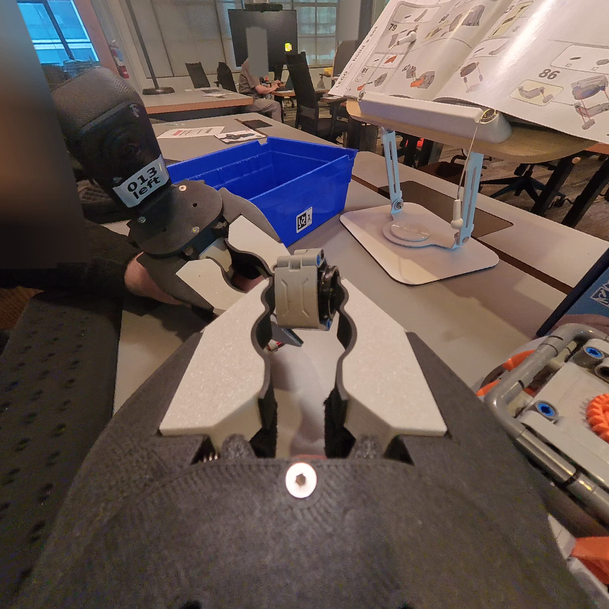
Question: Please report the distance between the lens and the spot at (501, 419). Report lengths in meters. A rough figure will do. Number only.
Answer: 0.10

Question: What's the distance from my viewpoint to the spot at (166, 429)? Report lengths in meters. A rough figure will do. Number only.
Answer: 0.06

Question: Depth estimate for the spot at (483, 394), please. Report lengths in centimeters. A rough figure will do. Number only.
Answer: 13

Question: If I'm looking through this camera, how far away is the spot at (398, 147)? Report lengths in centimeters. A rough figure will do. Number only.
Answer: 284

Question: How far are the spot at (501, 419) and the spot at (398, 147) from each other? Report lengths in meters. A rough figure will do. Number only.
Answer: 3.41

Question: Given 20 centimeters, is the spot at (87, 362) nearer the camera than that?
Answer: no

